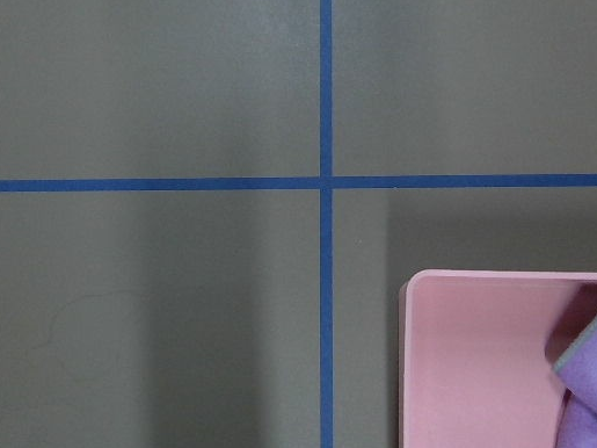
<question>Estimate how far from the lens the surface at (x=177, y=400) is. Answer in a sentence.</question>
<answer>The camera is 43.5 centimetres from the surface at (x=177, y=400).</answer>
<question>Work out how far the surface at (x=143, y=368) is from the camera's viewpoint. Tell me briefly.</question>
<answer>Estimated at 43.8 centimetres.</answer>
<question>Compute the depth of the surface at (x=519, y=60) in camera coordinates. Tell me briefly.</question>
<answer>Looks like 44.3 centimetres.</answer>
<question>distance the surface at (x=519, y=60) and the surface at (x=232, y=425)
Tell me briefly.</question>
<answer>~37.8 centimetres</answer>
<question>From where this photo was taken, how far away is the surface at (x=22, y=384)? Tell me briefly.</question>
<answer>Maybe 44.1 centimetres.</answer>
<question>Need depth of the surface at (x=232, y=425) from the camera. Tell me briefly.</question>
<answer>Somewhere near 43.1 centimetres.</answer>
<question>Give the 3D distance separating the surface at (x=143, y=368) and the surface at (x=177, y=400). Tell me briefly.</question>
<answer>Around 3.9 centimetres, point to point.</answer>
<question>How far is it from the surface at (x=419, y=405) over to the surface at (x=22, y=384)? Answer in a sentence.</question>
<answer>The distance is about 32.3 centimetres.</answer>
